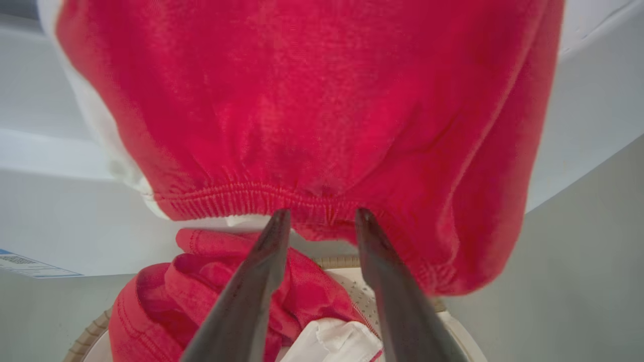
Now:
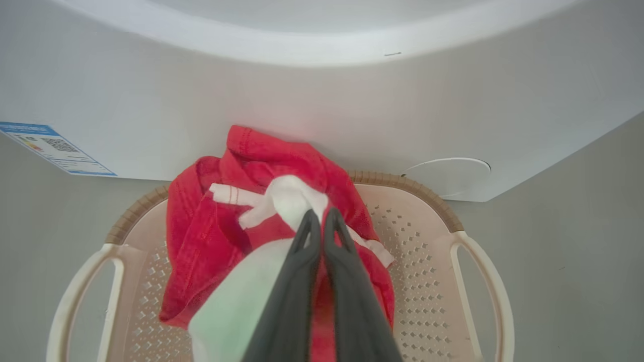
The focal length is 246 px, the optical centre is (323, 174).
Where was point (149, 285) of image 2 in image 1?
out of view
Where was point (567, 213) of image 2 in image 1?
[567, 243]
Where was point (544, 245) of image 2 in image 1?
[550, 284]
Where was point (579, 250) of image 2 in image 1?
[588, 283]
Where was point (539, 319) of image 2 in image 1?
out of view
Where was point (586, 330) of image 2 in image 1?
out of view
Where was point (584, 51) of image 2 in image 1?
[552, 111]
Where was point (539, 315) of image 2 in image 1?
out of view
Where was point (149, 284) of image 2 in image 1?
out of view
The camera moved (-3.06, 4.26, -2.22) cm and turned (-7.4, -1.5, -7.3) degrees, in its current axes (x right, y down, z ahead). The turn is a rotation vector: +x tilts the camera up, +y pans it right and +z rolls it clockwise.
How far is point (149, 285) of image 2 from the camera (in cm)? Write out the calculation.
Match in image 1: out of view, so can't triangulate
Estimated depth ≈ 21.8 cm
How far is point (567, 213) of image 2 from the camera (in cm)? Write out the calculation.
Match in image 1: (567, 243)
Lens distortion: too large to triangulate
Estimated depth ≈ 38.9 cm
